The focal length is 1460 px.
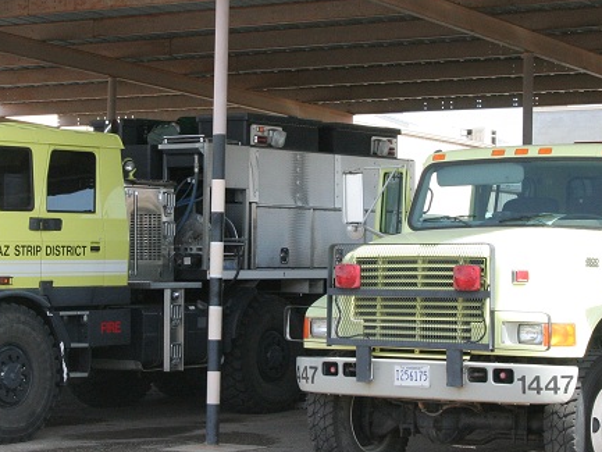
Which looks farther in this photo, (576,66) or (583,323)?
(576,66)

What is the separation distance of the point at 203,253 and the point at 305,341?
4.78m

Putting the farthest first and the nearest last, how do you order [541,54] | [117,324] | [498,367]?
[541,54]
[117,324]
[498,367]

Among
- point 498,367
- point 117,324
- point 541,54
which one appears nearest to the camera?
point 498,367

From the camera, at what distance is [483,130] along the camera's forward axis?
1536 inches

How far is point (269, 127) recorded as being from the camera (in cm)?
1619

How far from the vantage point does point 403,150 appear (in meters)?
25.2

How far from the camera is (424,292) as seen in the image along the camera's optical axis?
10.3m

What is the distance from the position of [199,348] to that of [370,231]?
13.5 ft

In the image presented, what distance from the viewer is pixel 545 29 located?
21.1 m

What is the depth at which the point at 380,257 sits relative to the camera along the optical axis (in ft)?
34.7

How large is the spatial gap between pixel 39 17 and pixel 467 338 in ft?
42.7

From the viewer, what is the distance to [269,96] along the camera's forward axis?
94.1 ft

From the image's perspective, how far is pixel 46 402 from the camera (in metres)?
13.1

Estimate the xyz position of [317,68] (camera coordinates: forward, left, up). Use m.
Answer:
(26.63, -0.31, 2.87)

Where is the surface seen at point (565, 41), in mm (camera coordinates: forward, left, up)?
(22042, -3981, 2789)

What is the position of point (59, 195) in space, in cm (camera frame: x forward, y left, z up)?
(1340, 223, 28)

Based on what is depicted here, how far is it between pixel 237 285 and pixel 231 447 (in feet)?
9.64

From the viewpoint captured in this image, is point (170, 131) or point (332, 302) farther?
point (170, 131)

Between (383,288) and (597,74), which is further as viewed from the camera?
(597,74)

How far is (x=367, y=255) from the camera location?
10620 mm

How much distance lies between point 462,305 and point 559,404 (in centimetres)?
93

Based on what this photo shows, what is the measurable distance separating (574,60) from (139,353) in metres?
10.1
